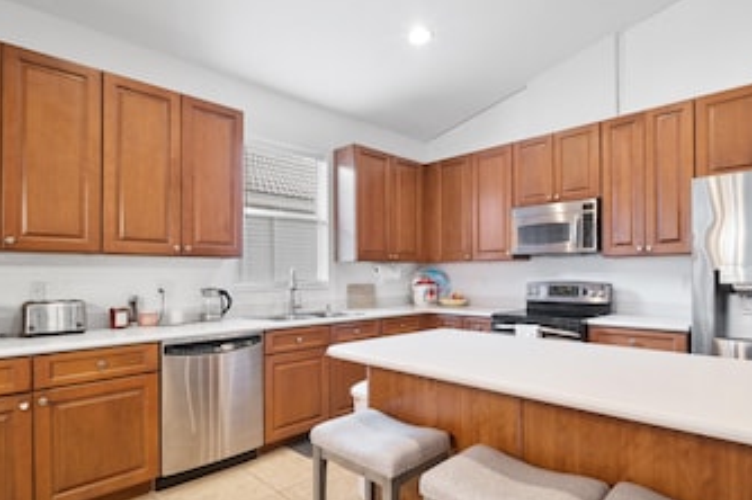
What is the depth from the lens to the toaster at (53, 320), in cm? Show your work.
Edge pixels: (20, 318), (86, 317)
True size across the line of sight ≈ 36.2 cm
Size in pixels = √((86 − 20)² + (318 − 317)²) = 66 px
Focal length ≈ 460 px
Depth = focal length × true size ÷ size in pixels = 460 × 36.2 ÷ 66 = 252.3 cm
